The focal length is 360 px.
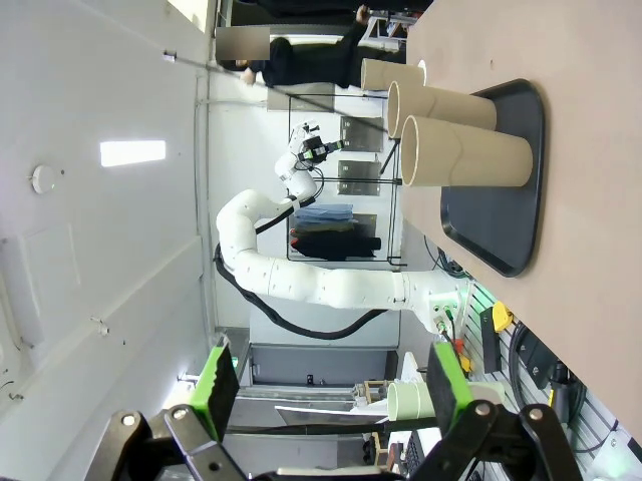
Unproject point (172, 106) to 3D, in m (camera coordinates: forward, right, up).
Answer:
(3.475, -1.667, 1.532)

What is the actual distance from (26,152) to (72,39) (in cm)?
83.8

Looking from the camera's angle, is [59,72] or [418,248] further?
[418,248]

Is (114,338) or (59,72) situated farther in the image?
(114,338)

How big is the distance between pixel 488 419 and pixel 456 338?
0.912m

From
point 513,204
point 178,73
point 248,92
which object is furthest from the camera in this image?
point 248,92

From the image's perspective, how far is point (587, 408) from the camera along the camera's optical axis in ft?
1.356

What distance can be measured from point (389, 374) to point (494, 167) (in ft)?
16.074

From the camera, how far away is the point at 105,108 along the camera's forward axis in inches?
87.16

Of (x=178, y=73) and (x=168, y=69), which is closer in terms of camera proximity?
(x=168, y=69)

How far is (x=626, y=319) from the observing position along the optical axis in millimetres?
236

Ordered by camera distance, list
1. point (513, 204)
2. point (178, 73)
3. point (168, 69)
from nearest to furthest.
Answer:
point (513, 204) < point (168, 69) < point (178, 73)

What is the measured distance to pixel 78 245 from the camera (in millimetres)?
2007

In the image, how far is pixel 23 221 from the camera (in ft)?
4.780

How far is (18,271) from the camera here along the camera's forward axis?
141.4 cm

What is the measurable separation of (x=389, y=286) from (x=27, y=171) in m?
1.921

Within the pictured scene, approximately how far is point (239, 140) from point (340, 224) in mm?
1774

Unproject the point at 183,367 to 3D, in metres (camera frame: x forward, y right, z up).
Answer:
(3.955, -1.714, -1.410)

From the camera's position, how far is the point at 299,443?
326.5 cm

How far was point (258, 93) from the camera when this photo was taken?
4516mm

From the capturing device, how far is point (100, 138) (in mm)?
2200

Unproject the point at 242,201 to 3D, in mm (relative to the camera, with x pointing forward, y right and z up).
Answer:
(1121, -267, 148)

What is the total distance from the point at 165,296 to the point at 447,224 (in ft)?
10.853
